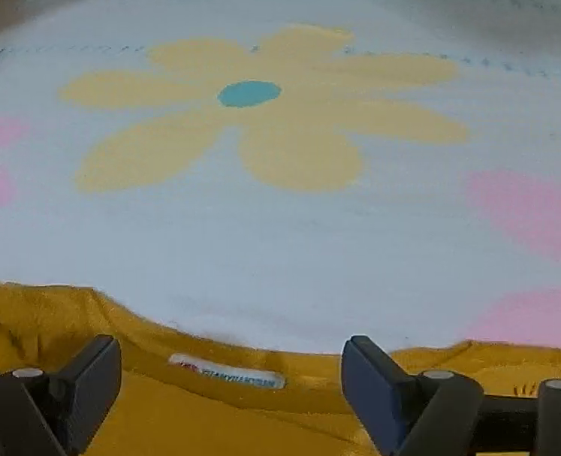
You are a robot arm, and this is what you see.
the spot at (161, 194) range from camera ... 0.348 m
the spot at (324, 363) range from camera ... 0.238 m
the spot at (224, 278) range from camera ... 0.292 m
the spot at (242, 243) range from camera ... 0.308 m
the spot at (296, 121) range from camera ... 0.387 m
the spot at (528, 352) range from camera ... 0.206 m
